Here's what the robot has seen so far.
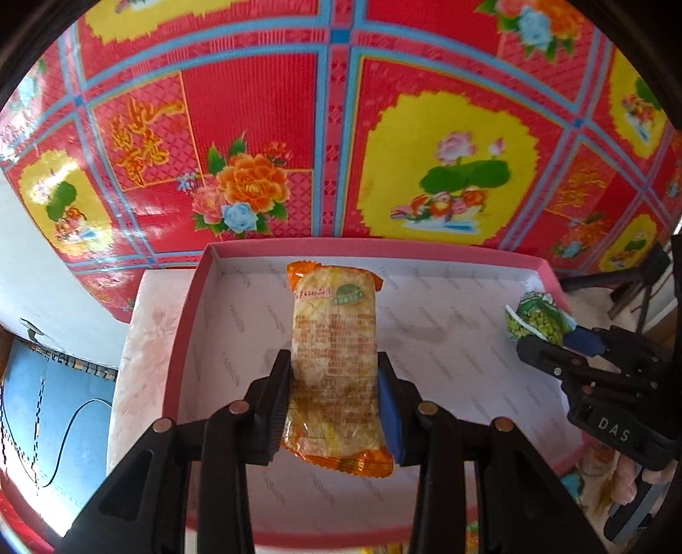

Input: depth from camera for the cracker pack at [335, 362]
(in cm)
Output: approx. 11.0 cm
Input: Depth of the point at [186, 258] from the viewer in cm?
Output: approx. 20.0 cm
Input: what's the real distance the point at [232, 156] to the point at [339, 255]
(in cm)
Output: approx. 10.2 cm
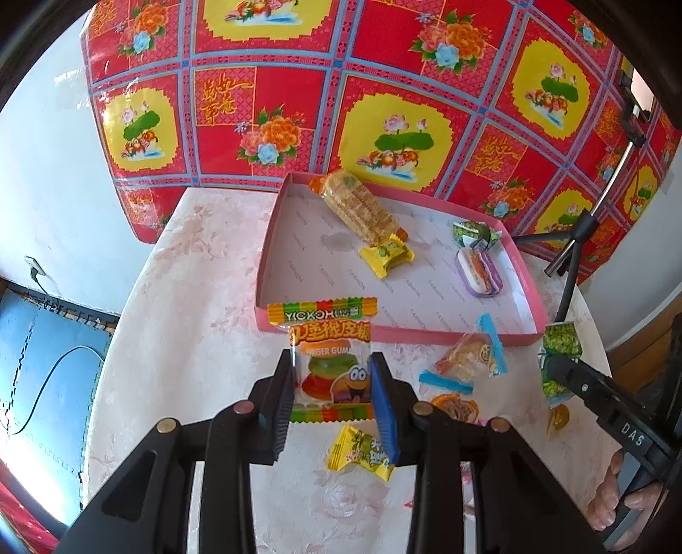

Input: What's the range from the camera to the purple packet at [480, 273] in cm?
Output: approx. 27.2 cm
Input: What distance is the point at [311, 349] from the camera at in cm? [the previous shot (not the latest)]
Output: approx. 11.3 cm
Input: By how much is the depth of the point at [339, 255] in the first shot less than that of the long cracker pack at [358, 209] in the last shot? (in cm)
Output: 7.4 cm
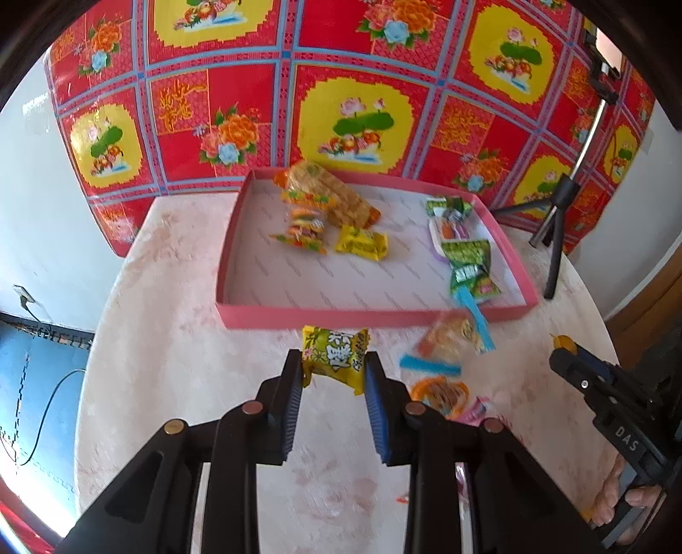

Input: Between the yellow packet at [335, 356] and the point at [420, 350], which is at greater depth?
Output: the point at [420, 350]
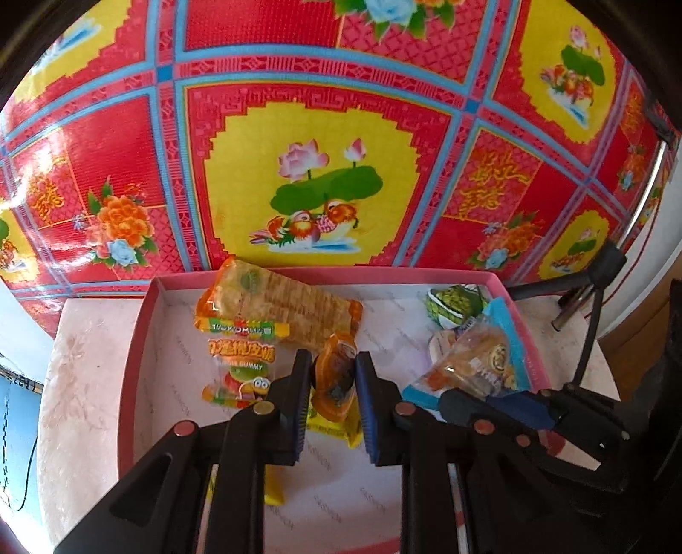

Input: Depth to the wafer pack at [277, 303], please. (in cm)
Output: approx. 14.9 cm
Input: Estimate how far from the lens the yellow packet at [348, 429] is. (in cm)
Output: approx. 12.7 cm
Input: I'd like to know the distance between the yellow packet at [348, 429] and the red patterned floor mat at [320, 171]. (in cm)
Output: approx. 13.7 cm
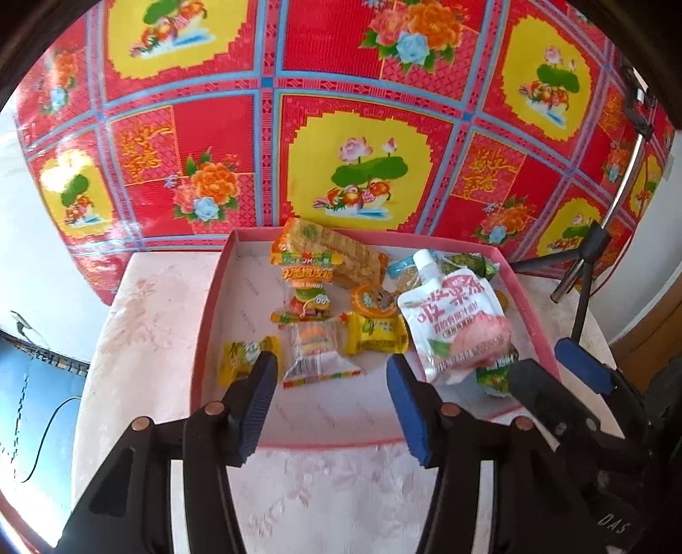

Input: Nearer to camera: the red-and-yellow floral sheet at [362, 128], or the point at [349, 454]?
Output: the point at [349, 454]
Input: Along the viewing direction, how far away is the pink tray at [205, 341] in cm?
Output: approx. 15.2 cm
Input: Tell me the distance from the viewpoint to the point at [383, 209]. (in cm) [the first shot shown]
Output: approx. 17.3 cm
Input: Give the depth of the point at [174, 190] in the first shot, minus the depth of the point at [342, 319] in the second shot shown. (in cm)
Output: 3.2 cm
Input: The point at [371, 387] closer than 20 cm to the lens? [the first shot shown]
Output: yep
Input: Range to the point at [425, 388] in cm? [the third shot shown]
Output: approx. 15.7 cm
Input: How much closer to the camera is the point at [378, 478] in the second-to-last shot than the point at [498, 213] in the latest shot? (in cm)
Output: 9.9 cm
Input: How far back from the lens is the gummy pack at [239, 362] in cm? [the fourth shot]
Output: approx. 12.6 cm
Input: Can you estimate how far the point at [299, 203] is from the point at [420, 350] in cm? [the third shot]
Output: approx. 15.8 cm
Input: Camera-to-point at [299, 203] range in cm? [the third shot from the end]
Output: approx. 22.4 cm
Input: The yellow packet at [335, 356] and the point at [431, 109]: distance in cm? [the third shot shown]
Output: approx. 25.6 cm
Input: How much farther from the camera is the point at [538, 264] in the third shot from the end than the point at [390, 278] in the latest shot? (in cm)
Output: 5.4 cm
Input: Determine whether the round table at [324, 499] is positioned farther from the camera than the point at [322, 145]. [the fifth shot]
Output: nope
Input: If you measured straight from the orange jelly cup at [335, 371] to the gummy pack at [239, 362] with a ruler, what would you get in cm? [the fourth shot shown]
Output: approx. 5.2 cm
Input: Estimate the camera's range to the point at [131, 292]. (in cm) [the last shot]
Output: approx. 19.0 cm
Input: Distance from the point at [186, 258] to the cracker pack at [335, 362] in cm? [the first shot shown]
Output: approx. 16.5 cm
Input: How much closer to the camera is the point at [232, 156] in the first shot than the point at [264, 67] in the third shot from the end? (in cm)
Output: 3.4 cm
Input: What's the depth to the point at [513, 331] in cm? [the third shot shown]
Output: approx. 21.3 cm
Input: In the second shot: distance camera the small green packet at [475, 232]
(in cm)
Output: approx. 28.1 cm
